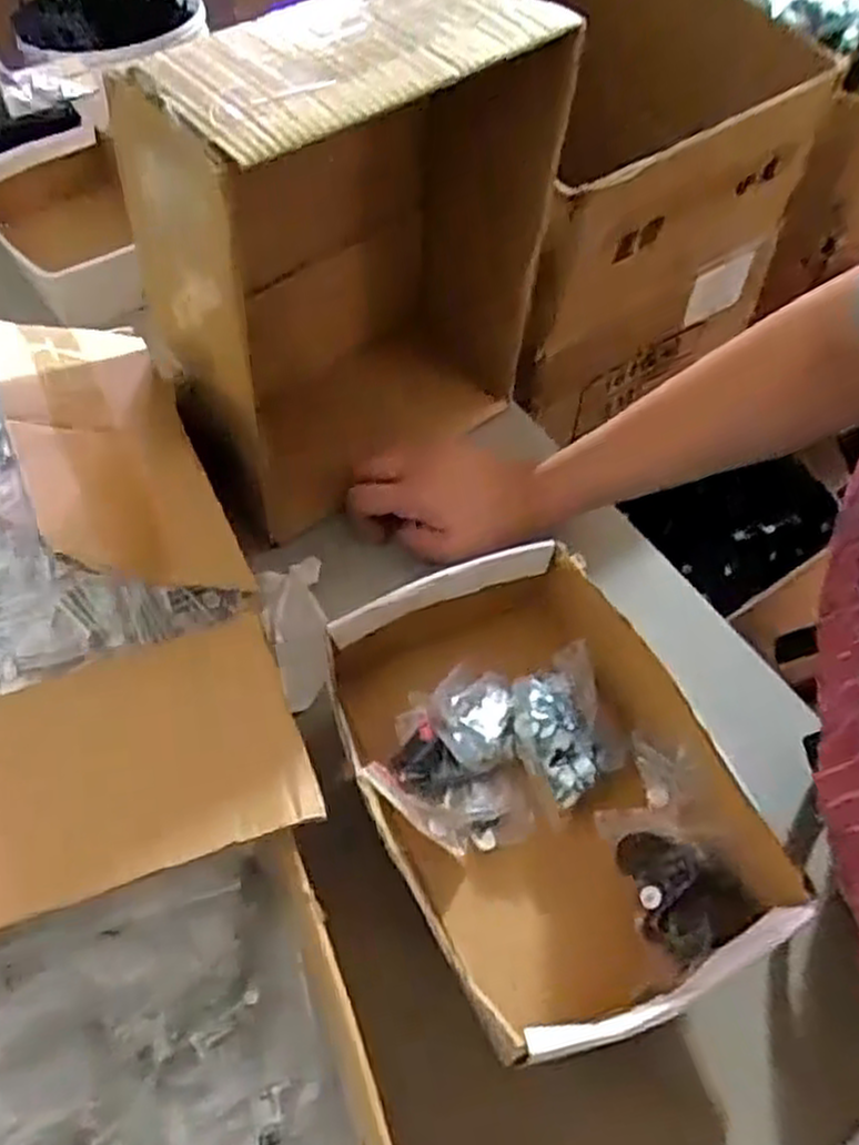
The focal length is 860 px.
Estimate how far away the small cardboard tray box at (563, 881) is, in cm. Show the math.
Edge pixels: (433, 574), (675, 1018)
Physical size: about 27.5 cm
Size in pixels = sqrt((675 - 433)^2 + (1018 - 574)^2) = 506 px
Depth = focal length * physical size / size in pixels = 860 * 27.5 / 506 = 46.7 cm
